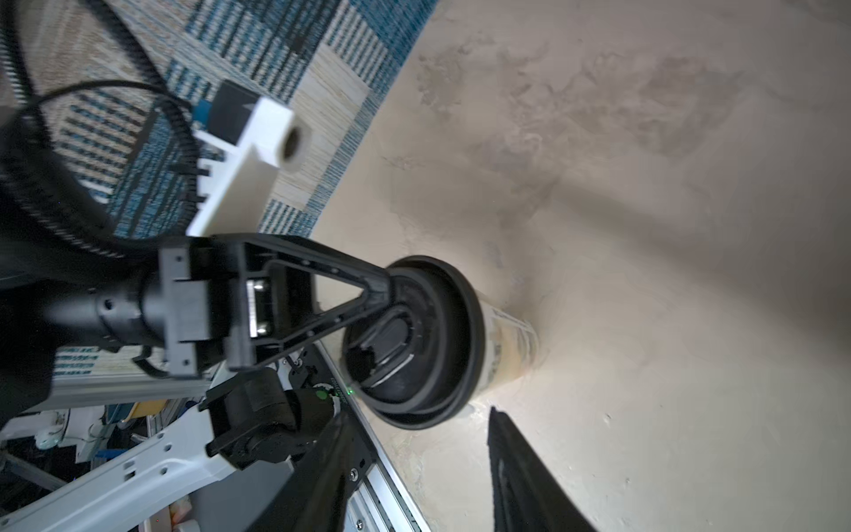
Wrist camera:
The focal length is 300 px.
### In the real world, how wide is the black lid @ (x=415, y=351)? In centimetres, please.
about 6.3 centimetres

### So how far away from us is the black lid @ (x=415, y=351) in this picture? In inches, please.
about 6.0 inches

